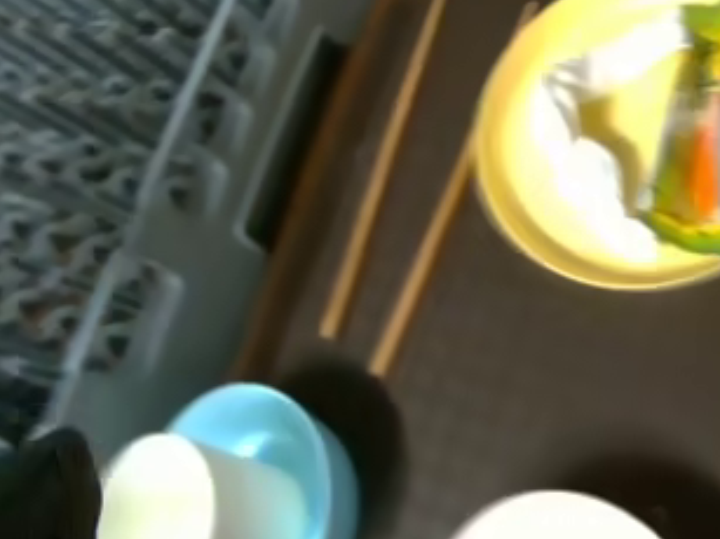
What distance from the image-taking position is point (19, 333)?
1.924 feet

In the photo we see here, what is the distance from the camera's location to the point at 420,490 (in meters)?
0.394

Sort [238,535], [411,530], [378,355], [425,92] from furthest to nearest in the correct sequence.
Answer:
[425,92] → [378,355] → [411,530] → [238,535]

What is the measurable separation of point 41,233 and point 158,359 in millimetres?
205

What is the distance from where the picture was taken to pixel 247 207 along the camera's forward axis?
48.0 centimetres

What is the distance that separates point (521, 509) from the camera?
322 millimetres

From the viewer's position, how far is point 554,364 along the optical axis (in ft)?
1.226

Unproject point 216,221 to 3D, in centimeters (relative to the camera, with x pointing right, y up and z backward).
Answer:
(-8.2, 2.9, -46.4)

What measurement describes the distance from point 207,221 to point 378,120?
122 millimetres

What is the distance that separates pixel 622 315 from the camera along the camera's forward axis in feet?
1.187

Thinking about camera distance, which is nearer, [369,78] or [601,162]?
[601,162]

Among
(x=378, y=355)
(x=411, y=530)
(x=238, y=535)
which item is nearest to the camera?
(x=238, y=535)

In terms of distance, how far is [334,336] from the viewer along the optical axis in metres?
0.451

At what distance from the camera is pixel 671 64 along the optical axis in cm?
37.9

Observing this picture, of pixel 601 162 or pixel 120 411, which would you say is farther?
pixel 120 411

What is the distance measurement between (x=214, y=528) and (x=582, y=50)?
305 mm

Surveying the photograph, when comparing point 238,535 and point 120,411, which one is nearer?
point 238,535

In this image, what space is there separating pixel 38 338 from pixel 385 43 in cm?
31.9

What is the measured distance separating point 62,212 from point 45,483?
0.560m

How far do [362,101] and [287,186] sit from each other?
0.073m

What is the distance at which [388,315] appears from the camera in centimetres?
43.6

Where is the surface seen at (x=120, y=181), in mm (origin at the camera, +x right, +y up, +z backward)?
(-172, 65, -581)

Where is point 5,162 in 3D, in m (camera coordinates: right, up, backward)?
(-0.285, 0.089, -0.658)
